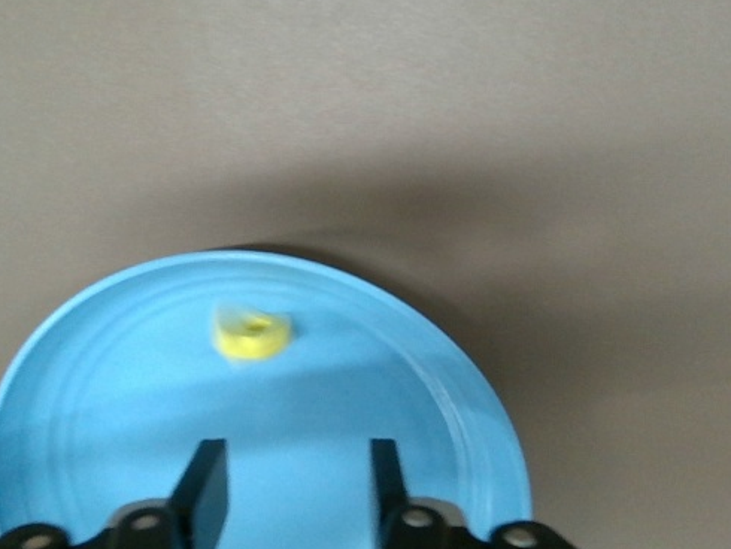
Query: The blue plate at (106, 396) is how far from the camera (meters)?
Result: I'd say 0.214 m.
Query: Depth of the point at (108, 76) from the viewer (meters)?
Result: I'd say 0.191 m.
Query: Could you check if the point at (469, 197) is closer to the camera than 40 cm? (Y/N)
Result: Y
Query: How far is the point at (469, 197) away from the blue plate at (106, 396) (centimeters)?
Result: I'd say 15.2 cm.
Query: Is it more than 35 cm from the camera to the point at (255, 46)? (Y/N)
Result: N
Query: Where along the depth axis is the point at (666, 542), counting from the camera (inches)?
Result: Its depth is about 9.3 in.
